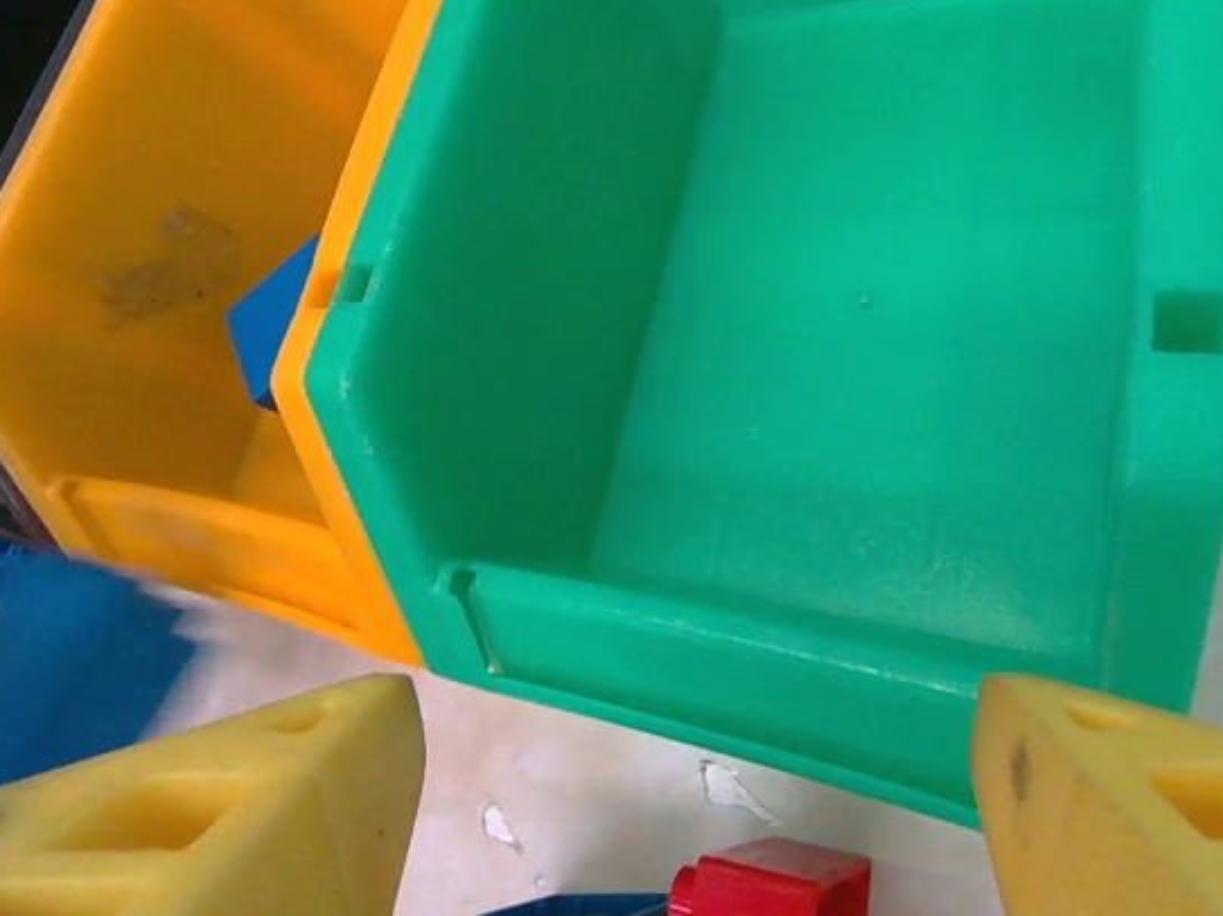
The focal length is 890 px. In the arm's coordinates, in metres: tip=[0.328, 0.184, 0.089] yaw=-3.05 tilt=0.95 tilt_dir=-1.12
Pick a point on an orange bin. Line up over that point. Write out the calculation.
Orange bin: pixel (233, 82)
Going straight down, the gripper lands at: (820, 733)
Error right in the picture ~ -0.149 m
Error up in the picture ~ 0.166 m
Picture right, in the arm's axes = (cos(yaw), sin(yaw)) = (cos(-3.05), sin(-3.05)) = (-0.996, -0.091)
Picture up, in the arm's axes = (-sin(yaw), cos(yaw)) = (0.091, -0.996)
Move = error right * picture right + error up * picture up = -0.149 * (-0.996, -0.091) + 0.166 * (0.091, -0.996) = (0.164, -0.152) m
New position = tip + move = (0.328, 0.184) + (0.164, -0.152) = (0.492, 0.032) m
Distance to move = sqrt(0.164**2 + (-0.152)**2) = 0.224 m
Lined up to begin with (within 0.02 m)? 0.224 >= 0.02, so no
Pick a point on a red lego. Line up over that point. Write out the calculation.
Red lego: pixel (775, 876)
Going straight down, the gripper lands at: (820, 733)
Error right in the picture ~ -0.011 m
Error up in the picture ~ -0.019 m
Picture right, in the arm's axes = (cos(yaw), sin(yaw)) = (cos(-3.05), sin(-3.05)) = (-0.996, -0.091)
Picture up, in the arm's axes = (-sin(yaw), cos(yaw)) = (0.091, -0.996)
Move = error right * picture right + error up * picture up = -0.011 * (-0.996, -0.091) + (-0.019) * (0.091, -0.996) = (0.009, 0.020) m
New position = tip + move = (0.328, 0.184) + (0.009, 0.020) = (0.337, 0.204) m
Distance to move = sqrt(0.009**2 + 0.020**2) = 0.022 m
Lined up to begin with (within 0.02 m)? 0.022 >= 0.02, so no
